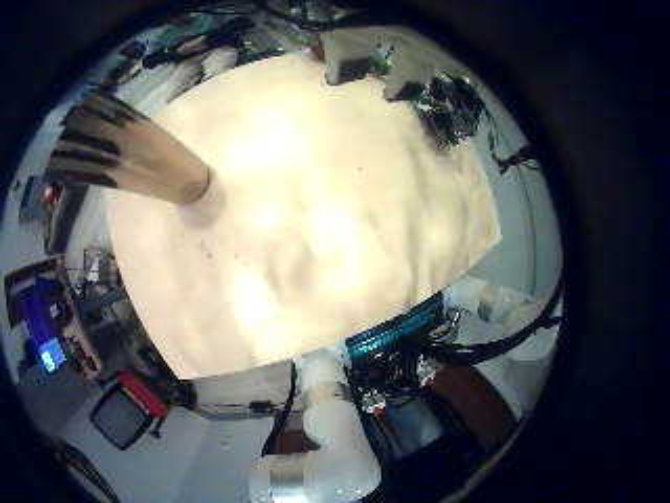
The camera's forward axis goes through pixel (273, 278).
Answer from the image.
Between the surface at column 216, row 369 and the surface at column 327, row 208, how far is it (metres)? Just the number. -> 0.448
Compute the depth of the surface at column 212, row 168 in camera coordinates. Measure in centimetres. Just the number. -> 25.3
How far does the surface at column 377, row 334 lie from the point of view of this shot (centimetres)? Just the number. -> 35.4
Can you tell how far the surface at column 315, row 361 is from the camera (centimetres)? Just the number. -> 31.7
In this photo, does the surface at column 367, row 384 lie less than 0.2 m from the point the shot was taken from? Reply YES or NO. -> NO
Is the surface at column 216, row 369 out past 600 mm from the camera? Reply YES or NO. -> NO
